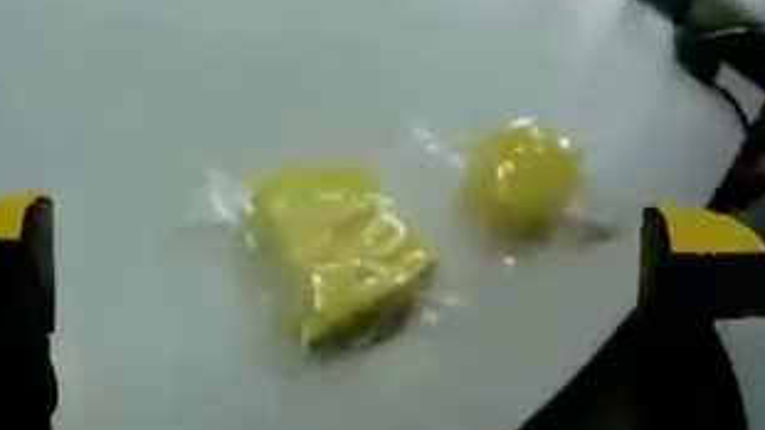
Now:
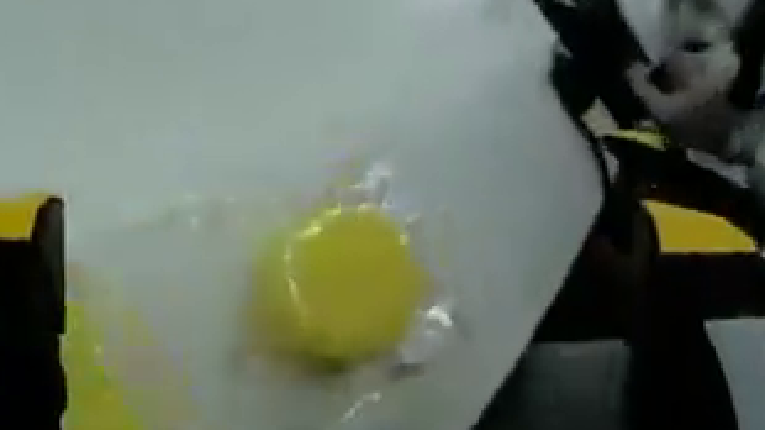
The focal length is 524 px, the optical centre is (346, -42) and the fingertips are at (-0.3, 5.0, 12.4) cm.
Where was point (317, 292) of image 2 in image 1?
[516, 175]
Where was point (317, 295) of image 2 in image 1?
[516, 177]
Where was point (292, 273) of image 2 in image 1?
[500, 163]
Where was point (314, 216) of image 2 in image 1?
[500, 134]
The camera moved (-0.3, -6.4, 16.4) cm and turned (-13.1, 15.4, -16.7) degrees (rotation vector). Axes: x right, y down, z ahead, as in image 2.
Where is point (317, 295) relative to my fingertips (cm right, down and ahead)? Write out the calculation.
Match in image 1: (516, 177)
Lens distortion: too large to triangulate
Depth: about 18.9 cm
Right of the camera: about -1.3 cm
Down from the camera: about 14.3 cm
Offset = (right, down, depth) - fingertips = (-1.3, 14.3, 18.9) - (-0.3, 5.0, 12.4) = (-1.0, 9.3, 6.5) cm
Would closing now pinch that exact spot? no
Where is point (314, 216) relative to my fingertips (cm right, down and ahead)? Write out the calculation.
Match in image 1: (500, 134)
Lens distortion: noticeable, but triangulation still works here
Corrected for the turn = (500, 134) rotated by (13.1, -15.4, 16.7) degrees = (317, 20)
Shift in y = 20 - 216 = -196 px
Pixels from centre = 20 - (-42) = 62 px
Depth = (focal length * move down - pixels from centre * move ahead) / shift = (524 * (-6.4) - 62 * 16.4) / (-196) = (-3353.6 - 1016.8) / (-196) = -4370.4 / (-196) = 22.3 cm
Right of the camera: about -1.5 cm
Down from the camera: about 12.0 cm
Offset = (right, down, depth) - fingertips = (-1.5, 12.0, 22.3) - (-0.3, 5.0, 12.4) = (-1.2, 7.0, 9.9) cm
Would closing now pinch that exact spot? no
